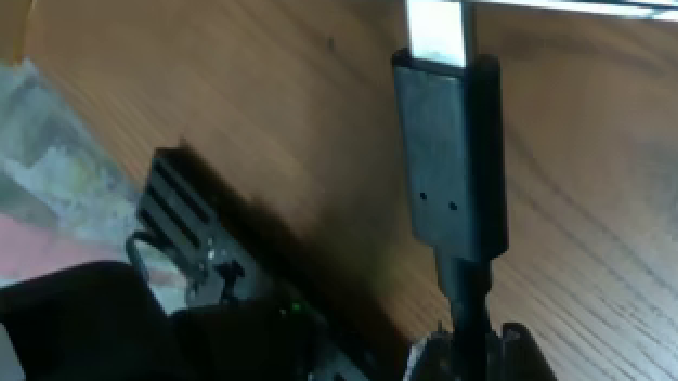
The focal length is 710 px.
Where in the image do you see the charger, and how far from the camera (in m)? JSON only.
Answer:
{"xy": [447, 154], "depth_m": 0.084}

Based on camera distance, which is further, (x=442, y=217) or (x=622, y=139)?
(x=622, y=139)

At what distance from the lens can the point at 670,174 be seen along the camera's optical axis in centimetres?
27.4

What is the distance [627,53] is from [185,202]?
332 mm

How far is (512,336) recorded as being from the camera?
0.085 metres

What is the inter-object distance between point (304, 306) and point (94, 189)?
616 mm

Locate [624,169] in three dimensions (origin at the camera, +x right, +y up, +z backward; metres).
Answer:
(0.123, 0.008, -0.289)

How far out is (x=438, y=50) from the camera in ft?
0.259

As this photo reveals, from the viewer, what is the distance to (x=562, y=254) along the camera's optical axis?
0.314 m

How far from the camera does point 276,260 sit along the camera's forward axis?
1.488 ft

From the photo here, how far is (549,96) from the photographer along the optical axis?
31.7 cm

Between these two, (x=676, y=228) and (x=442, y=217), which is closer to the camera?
(x=442, y=217)

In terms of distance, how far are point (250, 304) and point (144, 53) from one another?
28.7 cm

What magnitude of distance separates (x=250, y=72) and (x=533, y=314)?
268 millimetres

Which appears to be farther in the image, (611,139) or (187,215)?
(187,215)

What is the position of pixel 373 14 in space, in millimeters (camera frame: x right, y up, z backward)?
(20, 103, -405)

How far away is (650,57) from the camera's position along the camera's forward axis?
27.8 centimetres

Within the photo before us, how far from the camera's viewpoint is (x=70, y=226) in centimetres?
97.4
